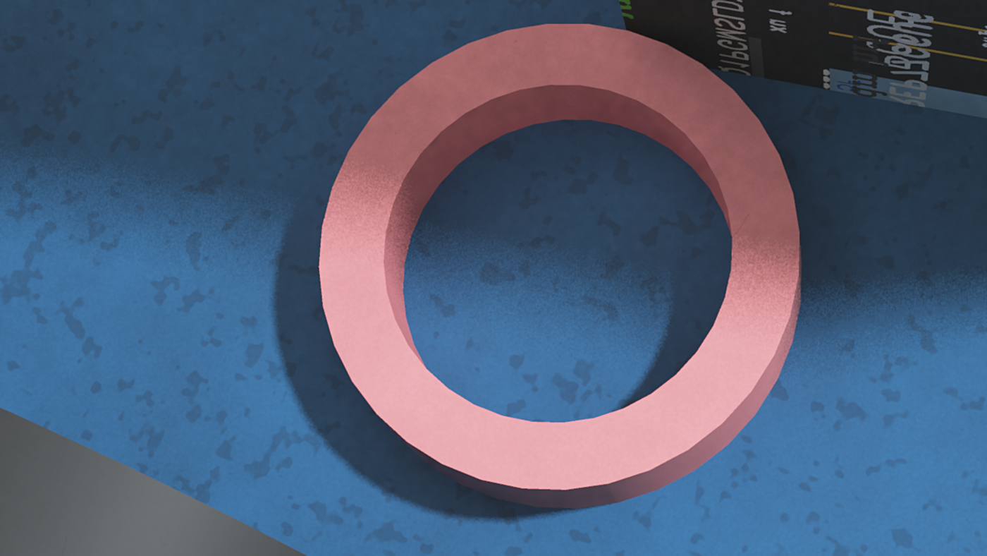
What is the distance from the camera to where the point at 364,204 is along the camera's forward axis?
1.724ft

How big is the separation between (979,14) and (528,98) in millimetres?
107

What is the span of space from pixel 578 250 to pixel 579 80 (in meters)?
0.04

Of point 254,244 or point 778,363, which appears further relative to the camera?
point 254,244

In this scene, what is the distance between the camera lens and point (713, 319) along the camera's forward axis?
532mm

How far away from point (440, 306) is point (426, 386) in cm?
3.4

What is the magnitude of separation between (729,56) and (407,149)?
0.08 meters

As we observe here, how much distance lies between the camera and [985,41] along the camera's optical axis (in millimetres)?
490

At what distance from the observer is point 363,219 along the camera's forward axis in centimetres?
52.5

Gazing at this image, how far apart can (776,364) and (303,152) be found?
123 mm

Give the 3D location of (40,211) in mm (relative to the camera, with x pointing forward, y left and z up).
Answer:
(562, 107, 16)

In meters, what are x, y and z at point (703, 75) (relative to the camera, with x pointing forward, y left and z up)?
(0.522, -0.046, 0.044)

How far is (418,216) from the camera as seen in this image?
1.796 ft

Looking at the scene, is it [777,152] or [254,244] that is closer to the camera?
[777,152]

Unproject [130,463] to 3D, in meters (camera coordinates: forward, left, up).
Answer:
(0.543, 0.083, -0.042)

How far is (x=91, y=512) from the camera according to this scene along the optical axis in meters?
0.38

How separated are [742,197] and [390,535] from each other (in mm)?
108

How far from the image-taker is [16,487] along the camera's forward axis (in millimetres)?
385

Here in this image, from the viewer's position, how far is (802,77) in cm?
53.8

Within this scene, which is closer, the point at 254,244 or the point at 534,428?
the point at 534,428

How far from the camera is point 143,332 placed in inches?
21.67
